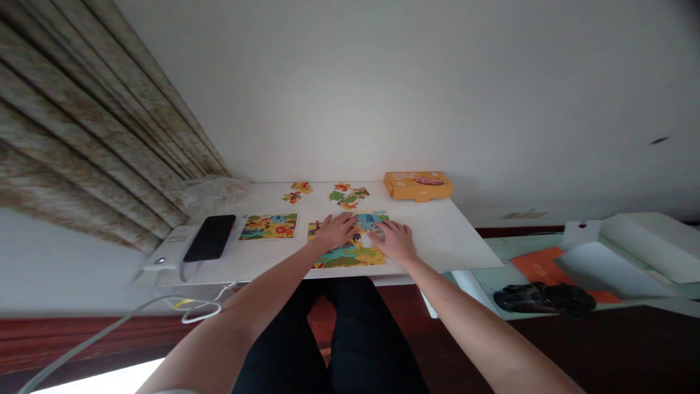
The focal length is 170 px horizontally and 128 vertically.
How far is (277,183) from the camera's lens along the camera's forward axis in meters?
0.680

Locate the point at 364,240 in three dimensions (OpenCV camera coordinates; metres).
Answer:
(0.050, 0.163, 0.493)

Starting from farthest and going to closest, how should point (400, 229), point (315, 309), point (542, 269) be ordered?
point (315, 309) → point (542, 269) → point (400, 229)

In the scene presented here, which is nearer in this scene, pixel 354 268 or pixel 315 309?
pixel 354 268

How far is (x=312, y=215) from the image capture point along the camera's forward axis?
1.850 ft

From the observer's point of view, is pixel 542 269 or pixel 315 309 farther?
pixel 315 309

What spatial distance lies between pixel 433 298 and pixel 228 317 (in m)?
0.336

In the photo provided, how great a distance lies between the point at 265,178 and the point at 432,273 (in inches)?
27.33

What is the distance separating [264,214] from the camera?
0.563 metres

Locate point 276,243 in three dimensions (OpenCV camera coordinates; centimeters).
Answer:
(-19.9, 17.0, 48.2)

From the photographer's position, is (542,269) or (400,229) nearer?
(400,229)

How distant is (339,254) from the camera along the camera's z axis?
18.02 inches

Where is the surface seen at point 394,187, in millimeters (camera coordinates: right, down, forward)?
(171, -50, 614)

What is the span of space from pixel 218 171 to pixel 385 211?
0.628 meters

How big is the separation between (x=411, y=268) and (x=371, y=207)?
10.85 inches

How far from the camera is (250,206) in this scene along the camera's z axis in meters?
0.585

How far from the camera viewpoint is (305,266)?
0.355 meters

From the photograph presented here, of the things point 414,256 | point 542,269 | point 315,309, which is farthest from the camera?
point 315,309

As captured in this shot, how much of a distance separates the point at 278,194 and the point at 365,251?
41.1cm

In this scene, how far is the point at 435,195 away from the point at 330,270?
49.1 cm

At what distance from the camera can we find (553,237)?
89.0cm

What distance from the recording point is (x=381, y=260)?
0.445 metres

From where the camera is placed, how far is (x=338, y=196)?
638 millimetres
